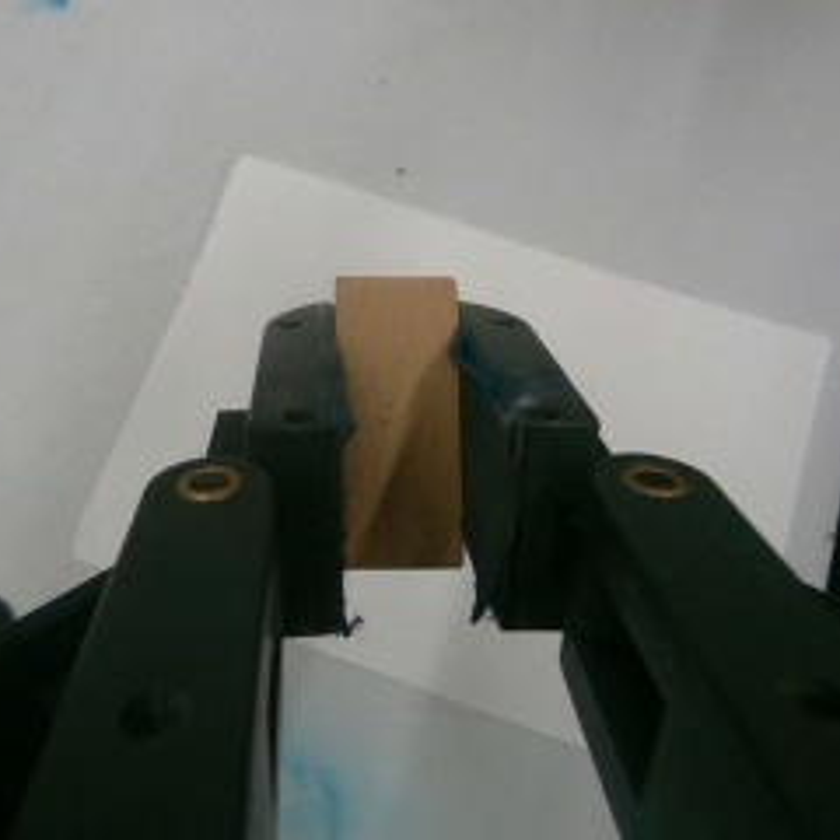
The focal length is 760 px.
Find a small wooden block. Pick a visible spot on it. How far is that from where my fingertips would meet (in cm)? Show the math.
Where the fingertips would meet: at (383, 387), depth ≈ 10.8 cm
Small wooden block: at (400, 421), depth ≈ 10.2 cm
Ahead = object depth − fingertip depth = 10.2 − 10.8 = -0.6 cm
Right of the fingertips ≈ 0.2 cm
Down from the fingertips ≈ 0.5 cm
Straight-line distance = √(ahead² + right² + down²) = √((-0.6)² + 0.2² + 0.5²) = 0.8 cm
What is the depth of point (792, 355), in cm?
17.3
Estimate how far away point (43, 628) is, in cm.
7.0
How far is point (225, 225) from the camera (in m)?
0.187
